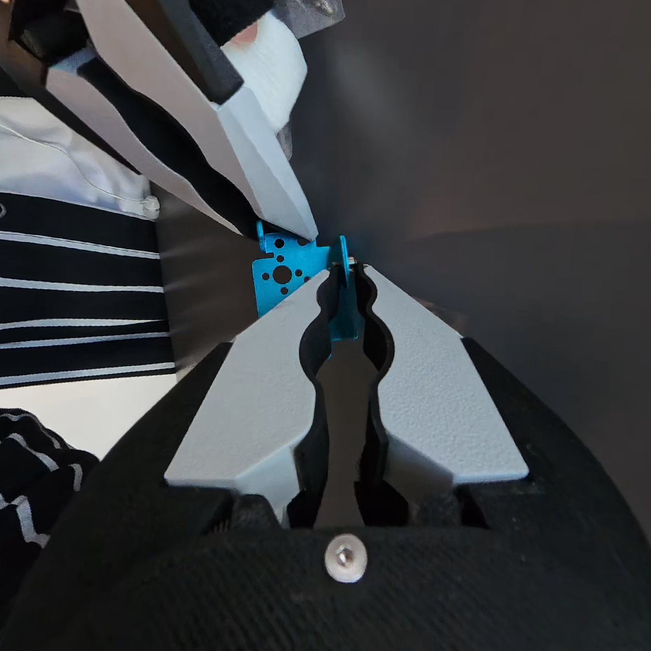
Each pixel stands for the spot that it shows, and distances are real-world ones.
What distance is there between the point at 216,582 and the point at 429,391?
51mm

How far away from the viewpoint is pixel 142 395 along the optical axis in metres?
0.95

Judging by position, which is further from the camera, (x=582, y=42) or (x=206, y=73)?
(x=206, y=73)

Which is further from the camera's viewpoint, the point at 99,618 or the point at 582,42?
the point at 582,42

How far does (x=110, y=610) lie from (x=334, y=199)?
14.2 cm

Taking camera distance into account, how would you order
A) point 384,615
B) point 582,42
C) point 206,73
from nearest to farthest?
1. point 384,615
2. point 582,42
3. point 206,73

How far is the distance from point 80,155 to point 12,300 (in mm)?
122

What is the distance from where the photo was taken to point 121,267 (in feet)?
1.12

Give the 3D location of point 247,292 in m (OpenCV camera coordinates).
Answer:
(-0.048, -0.022, 0.239)

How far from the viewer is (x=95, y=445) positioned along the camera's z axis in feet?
2.97

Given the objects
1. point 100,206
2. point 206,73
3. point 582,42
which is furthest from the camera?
point 100,206

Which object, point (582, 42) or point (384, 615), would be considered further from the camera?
point (582, 42)

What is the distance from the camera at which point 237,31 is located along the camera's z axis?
0.11m

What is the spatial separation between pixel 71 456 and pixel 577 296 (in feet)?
1.07

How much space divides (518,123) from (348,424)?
145 mm

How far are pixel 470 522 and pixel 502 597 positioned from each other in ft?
0.05

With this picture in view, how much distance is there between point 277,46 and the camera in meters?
0.13

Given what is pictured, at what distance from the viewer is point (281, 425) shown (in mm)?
76

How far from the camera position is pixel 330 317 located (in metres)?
0.13

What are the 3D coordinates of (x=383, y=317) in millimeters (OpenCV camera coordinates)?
(17, -3, 102)

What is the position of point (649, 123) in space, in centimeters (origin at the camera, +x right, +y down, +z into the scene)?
(7.1, -4.4, 7.2)

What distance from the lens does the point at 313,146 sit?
0.519 ft

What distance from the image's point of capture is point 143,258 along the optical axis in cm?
35.6
